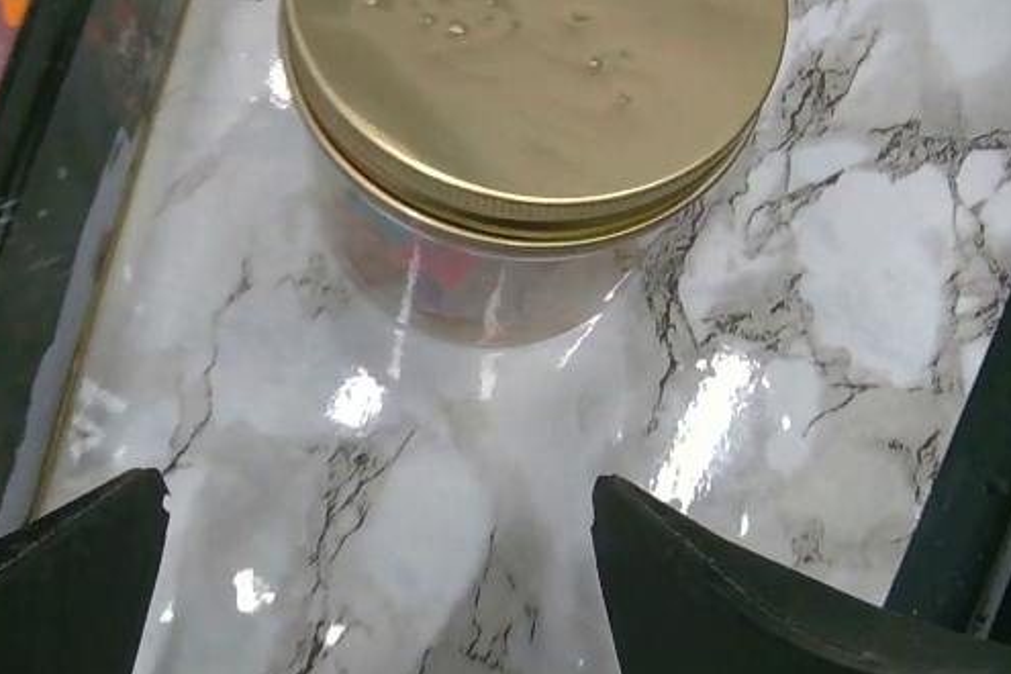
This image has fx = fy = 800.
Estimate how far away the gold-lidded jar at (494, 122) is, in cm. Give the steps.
True size ≈ 7.0 cm
Opposite edges: (307, 122), (754, 122)
Size in pixels = 754 − 307 = 447 px
Depth = focal length × true size ÷ size in pixels = 800 × 7.0 ÷ 447 = 12.5 cm
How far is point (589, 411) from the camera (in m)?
0.179
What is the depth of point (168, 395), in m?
0.178
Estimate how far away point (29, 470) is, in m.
0.167
